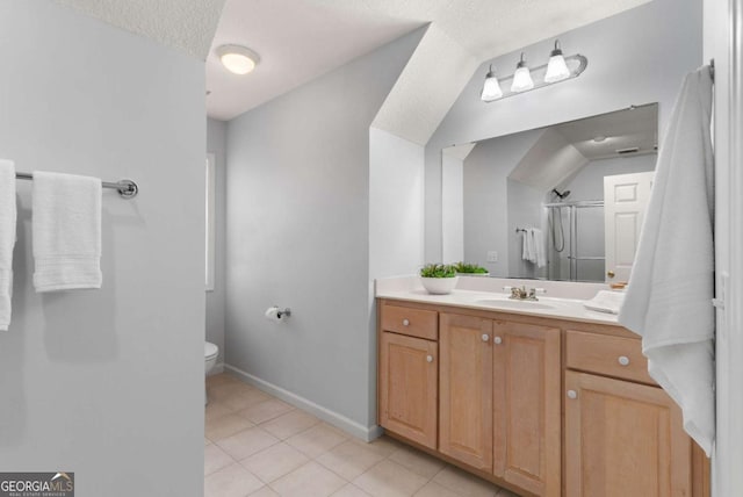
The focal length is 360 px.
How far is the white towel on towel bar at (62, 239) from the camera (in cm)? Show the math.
Edge pixels: (67, 173), (67, 290)
True size ≈ 31.5 cm
Apparent size = 290 − 173 = 117 px
Depth = focal length × true size ÷ apparent size = 360 × 31.5 ÷ 117 = 96.9 cm
